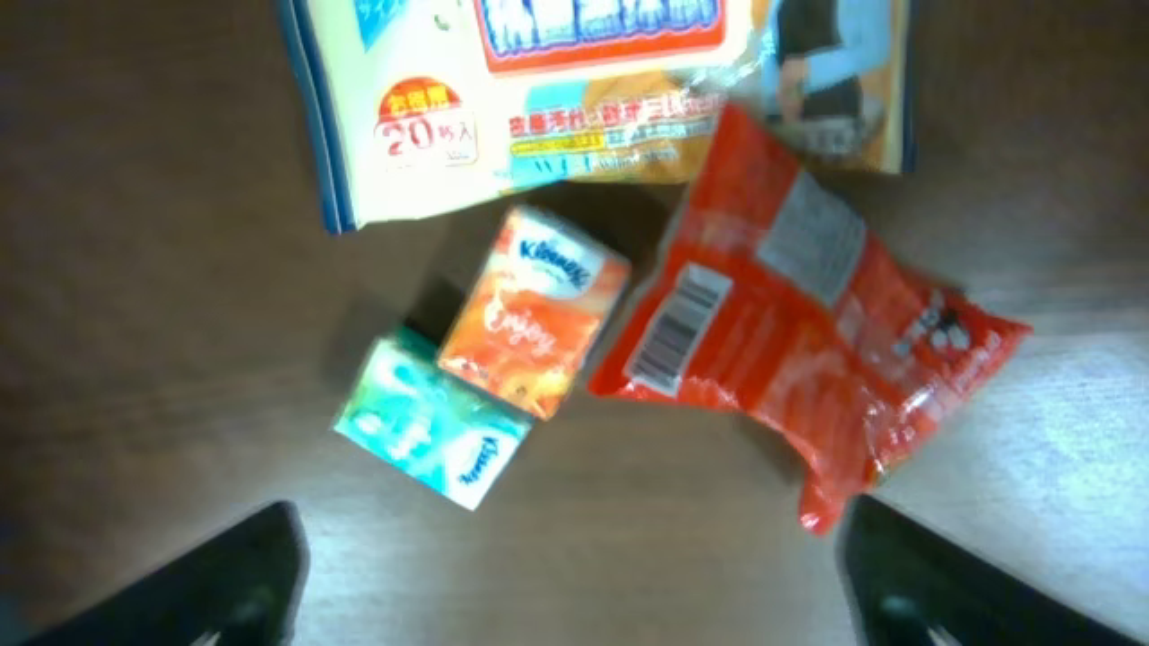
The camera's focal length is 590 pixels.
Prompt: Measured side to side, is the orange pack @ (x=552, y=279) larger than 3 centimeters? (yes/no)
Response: yes

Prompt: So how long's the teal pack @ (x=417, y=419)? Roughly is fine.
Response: about 7 centimeters

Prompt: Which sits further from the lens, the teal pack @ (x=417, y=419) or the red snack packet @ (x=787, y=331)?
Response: the teal pack

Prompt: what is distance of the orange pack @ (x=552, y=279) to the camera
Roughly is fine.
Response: about 23 centimeters

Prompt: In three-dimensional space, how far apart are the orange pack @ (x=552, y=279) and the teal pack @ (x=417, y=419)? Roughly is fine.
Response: about 9 centimeters

